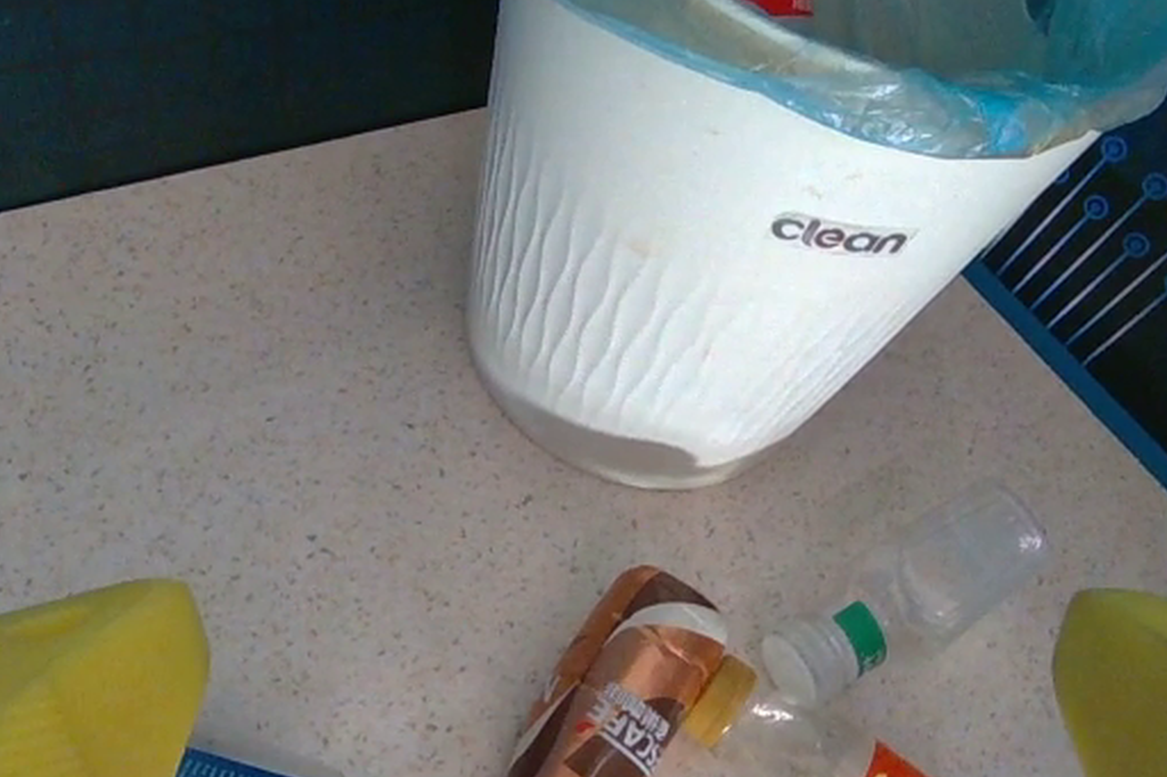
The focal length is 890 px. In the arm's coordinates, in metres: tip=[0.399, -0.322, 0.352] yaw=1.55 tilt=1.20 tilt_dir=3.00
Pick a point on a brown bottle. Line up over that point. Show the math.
Brown bottle: at (609, 732)
Where the gripper would land: below the picture
Offset right in the picture ≈ 0.077 m
Offset up in the picture ≈ 0.068 m
Picture right, in the arm's axes = (cos(yaw), sin(yaw)) = (cos(1.55), sin(1.55)) = (0.021, 1.000)
Picture up, in the arm's axes = (-sin(yaw), cos(yaw)) = (-1.000, 0.021)
Move = offset right × picture right + offset up × picture up = 0.077 × (0.021, 1.000) + 0.068 × (-1.000, 0.021) = (-0.066, 0.078) m
Goal = tip + move = (0.399, -0.322) + (-0.066, 0.078) = (0.333, -0.244) m
Distance to move = √((-0.066)² + 0.078²) = 0.102 m
Lined up before moving (within 0.02 m)? 0.102 ≥ 0.02, so no
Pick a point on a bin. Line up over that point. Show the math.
Bin: at (659, 313)
Where the gripper would land: below the picture
Offset right in the picture ≈ 0.065 m
Offset up in the picture ≈ 0.198 m
Picture right, in the arm's axes = (cos(yaw), sin(yaw)) = (cos(1.55), sin(1.55)) = (0.021, 1.000)
Picture up, in the arm's axes = (-sin(yaw), cos(yaw)) = (-1.000, 0.021)
Move = offset right × picture right + offset up × picture up = 0.065 × (0.021, 1.000) + 0.198 × (-1.000, 0.021) = (-0.197, 0.069) m
Goal = tip + move = (0.399, -0.322) + (-0.197, 0.069) = (0.202, -0.253) m
Distance to move = √((-0.197)² + 0.069²) = 0.209 m
Lined up before moving (within 0.02 m)? 0.209 ≥ 0.02, so no
